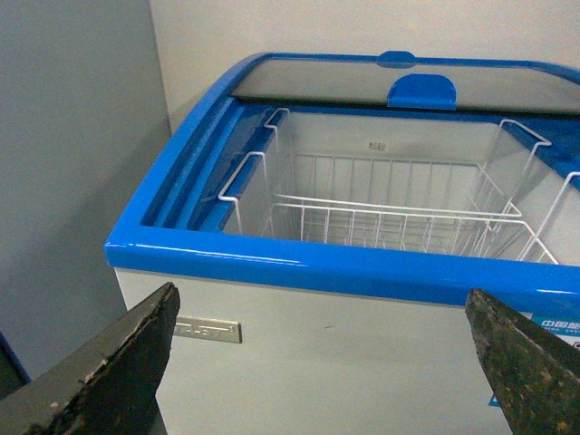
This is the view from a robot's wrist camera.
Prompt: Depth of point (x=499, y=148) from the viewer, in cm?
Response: 65.2

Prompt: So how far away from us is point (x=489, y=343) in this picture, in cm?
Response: 9.0

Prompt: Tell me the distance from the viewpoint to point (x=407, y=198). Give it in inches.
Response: 30.8

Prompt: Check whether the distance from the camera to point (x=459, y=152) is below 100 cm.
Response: yes

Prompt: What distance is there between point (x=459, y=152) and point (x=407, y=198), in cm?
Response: 13.8

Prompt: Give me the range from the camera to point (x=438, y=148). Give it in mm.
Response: 714

